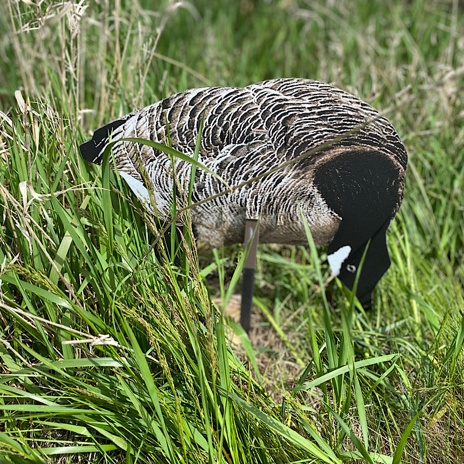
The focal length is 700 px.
**Question:** For this image, determine the depth of the canada goose decoy at [258, 146]. Report lengths in metres.
**Answer:** 1.14 m.

**Question:** For this image, determine the depth of the metal support stake at [249, 271]. Report lengths in metres.
**Answer:** 1.28 m.

**Question:** For this image, determine the depth of the spot at pixel [428, 166]. Report lengths in metres.
**Answer:** 1.61 m.

**Question:** For this image, determine the depth of the spot at pixel [402, 345]. Report lengths in metres.
**Answer:** 1.27 m.

**Question:** For this image, determine the depth of the spot at pixel [373, 169]. Report lengths in metres.
**Answer:** 1.15 m.

